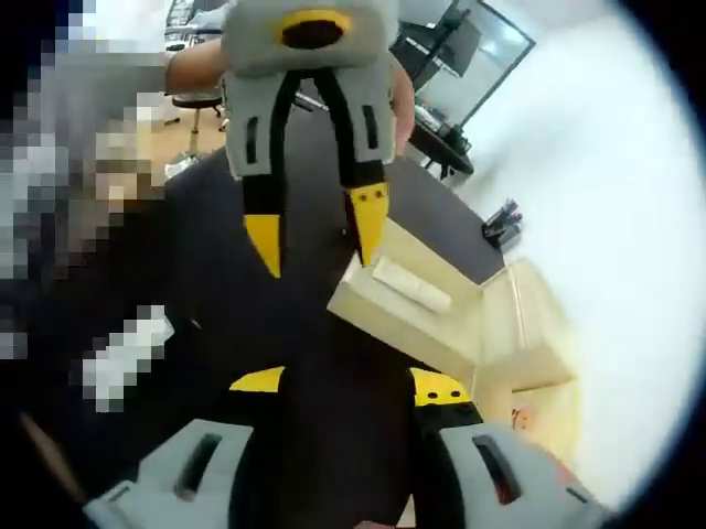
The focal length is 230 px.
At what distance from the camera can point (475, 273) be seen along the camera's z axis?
45.3cm

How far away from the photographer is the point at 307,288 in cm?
24.6

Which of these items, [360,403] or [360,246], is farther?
[360,403]

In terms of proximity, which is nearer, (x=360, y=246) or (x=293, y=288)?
(x=360, y=246)

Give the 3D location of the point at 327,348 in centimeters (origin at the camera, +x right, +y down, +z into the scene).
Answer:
(-2.3, 8.3, 21.9)

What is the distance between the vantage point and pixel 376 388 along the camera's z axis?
0.218 metres

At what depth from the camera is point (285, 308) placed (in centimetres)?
22.1

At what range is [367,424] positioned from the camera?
0.625 ft

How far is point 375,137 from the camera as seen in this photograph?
0.114 meters

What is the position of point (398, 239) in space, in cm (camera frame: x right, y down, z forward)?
(6.3, -3.2, 29.7)

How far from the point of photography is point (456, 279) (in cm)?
30.8

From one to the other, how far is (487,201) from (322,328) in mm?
954

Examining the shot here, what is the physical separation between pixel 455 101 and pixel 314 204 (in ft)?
7.880

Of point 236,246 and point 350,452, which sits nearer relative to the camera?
point 350,452

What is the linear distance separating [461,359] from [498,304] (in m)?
0.091

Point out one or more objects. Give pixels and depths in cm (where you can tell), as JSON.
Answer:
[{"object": "black bench", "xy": [221, 287], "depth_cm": 19.8}, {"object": "pale wooden drawer", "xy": [414, 320]}]

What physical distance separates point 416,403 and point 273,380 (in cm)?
6.2

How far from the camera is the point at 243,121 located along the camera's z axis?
0.095 metres
